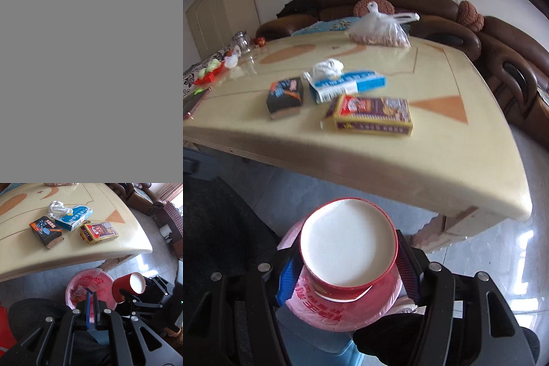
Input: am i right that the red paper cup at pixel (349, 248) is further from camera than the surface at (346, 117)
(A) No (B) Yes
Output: A
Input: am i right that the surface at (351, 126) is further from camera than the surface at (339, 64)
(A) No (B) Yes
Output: A
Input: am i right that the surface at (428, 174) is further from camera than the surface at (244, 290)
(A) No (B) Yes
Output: B
